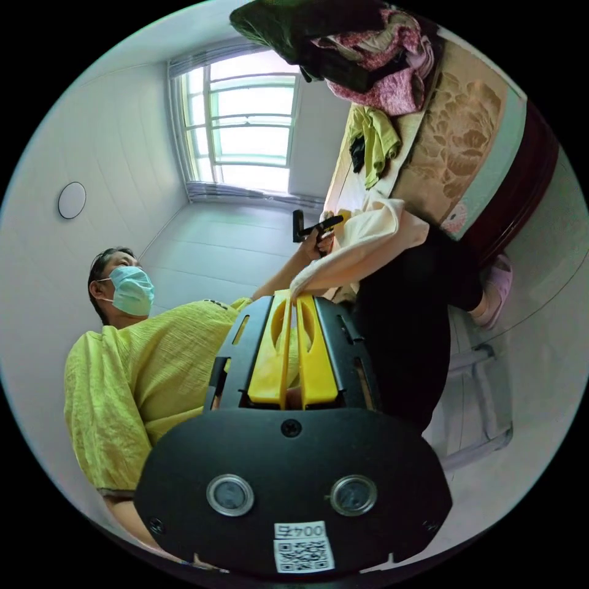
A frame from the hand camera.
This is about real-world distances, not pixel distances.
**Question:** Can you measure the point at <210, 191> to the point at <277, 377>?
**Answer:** About 11 ft

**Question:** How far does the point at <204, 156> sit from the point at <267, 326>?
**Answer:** About 10 ft

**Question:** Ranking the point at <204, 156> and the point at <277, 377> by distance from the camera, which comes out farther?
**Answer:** The point at <204, 156>

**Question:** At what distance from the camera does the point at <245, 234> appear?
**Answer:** About 7 ft

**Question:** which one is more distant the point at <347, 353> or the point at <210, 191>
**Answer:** The point at <210, 191>

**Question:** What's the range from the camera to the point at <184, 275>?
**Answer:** About 6 ft

